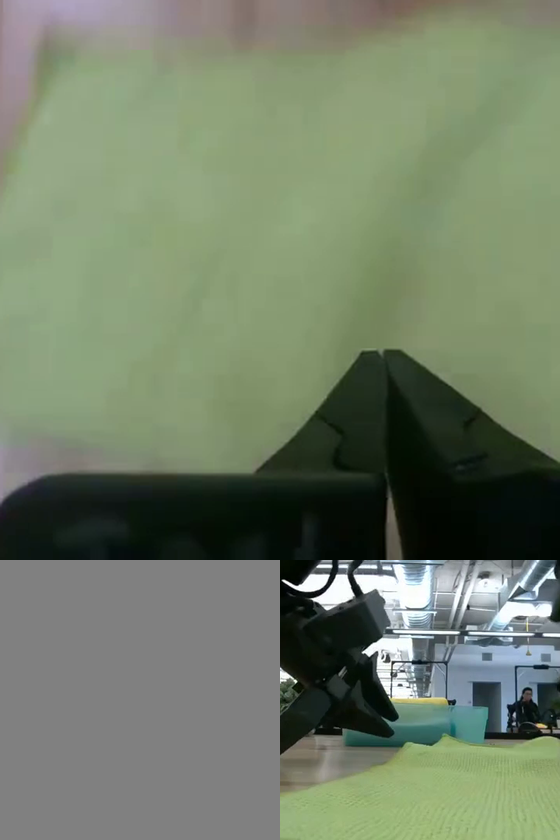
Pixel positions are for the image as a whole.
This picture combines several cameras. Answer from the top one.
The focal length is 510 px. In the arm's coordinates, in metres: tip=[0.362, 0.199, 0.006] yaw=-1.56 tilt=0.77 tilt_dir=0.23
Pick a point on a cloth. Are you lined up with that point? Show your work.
Cloth: at (296, 234)
Going straight down, the gripper lands at: (388, 388)
Error right in the image ~ -0.025 m
Error up in the image ~ 0.047 m
Image right, in the arm's axes = (cos(yaw), sin(yaw)) = (cos(-1.56), sin(-1.56)) = (0.011, -1.000)
Image up, in the arm's axes = (-sin(yaw), cos(yaw)) = (1.000, 0.011)
Move = error right * image right + error up * image up = -0.025 * (0.011, -1.000) + 0.047 * (1.000, 0.011) = (0.047, 0.026) m
Target = tip + move = (0.362, 0.199) + (0.047, 0.026) = (0.409, 0.225) m
Length of the move = sqrt(0.047**2 + 0.026**2) = 0.054 m
Lined up (within 0.02 m)? 0.054 >= 0.02, so no
